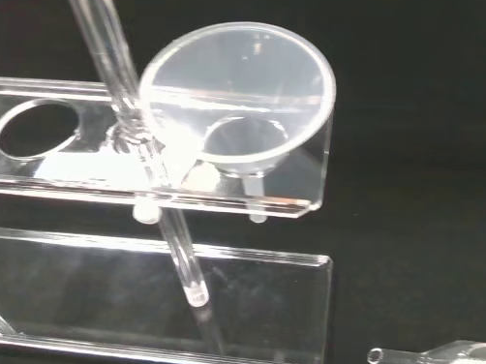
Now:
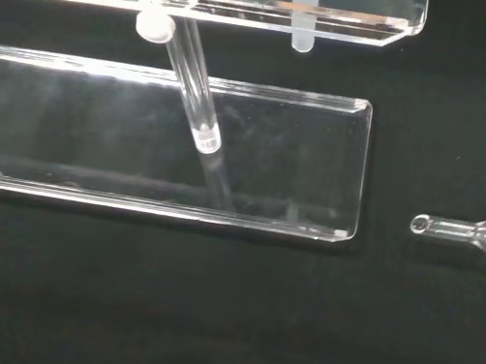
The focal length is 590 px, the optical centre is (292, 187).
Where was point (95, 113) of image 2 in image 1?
[108, 280]
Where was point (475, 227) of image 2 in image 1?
[421, 356]
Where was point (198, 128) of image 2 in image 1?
[189, 286]
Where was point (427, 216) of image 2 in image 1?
[380, 349]
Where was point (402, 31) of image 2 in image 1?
[306, 208]
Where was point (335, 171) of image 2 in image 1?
[304, 315]
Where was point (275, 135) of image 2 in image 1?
[254, 287]
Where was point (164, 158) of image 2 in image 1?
[162, 313]
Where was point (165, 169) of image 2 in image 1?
[163, 322]
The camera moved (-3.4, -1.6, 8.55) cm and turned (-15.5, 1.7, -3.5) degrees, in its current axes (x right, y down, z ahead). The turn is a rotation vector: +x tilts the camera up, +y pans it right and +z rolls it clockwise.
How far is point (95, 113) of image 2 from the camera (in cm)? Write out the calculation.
Match in image 1: (108, 280)
Lens distortion: small
With the camera's turn undone = (108, 280) rotated by (15.5, -1.7, 3.5) degrees = (89, 107)
Disparity in x = 89 − 95 = -6 px, too small to triangulate
Depth ≈ 38.4 cm
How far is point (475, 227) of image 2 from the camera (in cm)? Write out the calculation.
Match in image 1: (421, 356)
Lens distortion: small
With the camera's turn undone = (421, 356) rotated by (15.5, -1.7, 3.5) degrees = (393, 198)
Disparity in x = 393 − 475 = -82 px
Pixels from centre = 393 − 292 = 101 px
Depth = (focal length × move right − pixels from centre × move ahead) ÷ disparity = (590 × (-3.4) − 101 × 8.55) ÷ (-82) = (-2006 − 863.55) ÷ (-82) = -2869.55 ÷ (-82) = 35.0 cm
